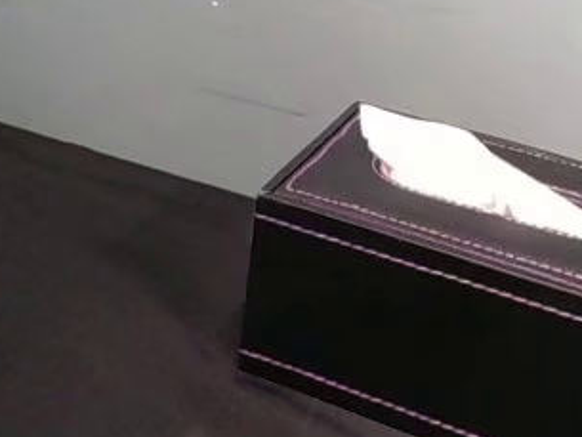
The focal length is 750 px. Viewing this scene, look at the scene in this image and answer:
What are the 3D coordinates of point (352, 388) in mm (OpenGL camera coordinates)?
(27, -75, -330)

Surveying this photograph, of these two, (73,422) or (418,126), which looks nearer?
(73,422)

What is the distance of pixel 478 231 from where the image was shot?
0.30 meters

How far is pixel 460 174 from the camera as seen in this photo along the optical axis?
32.3 cm

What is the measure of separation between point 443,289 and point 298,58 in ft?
1.54

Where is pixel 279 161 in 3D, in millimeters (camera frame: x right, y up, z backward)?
(-12, 58, -778)

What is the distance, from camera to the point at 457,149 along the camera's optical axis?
328 mm

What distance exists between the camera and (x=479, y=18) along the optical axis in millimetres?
637

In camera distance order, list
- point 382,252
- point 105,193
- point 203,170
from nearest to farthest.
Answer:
point 382,252, point 105,193, point 203,170

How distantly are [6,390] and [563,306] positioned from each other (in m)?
0.23

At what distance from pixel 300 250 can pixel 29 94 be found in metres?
0.66

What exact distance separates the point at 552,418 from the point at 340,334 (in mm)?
92

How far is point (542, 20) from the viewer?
2.028 feet

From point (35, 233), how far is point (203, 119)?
38.5 centimetres

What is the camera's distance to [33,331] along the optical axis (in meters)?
0.36

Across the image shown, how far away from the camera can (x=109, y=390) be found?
330 millimetres

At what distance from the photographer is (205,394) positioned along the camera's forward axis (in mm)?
335

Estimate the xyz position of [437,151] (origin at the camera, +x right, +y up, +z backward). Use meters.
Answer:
(0.064, 0.029, -0.329)

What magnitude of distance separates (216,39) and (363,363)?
0.50m

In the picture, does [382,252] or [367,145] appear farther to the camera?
[367,145]

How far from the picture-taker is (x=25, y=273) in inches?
15.59

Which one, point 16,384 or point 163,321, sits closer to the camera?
point 16,384

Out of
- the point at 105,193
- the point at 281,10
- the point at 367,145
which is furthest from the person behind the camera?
the point at 281,10
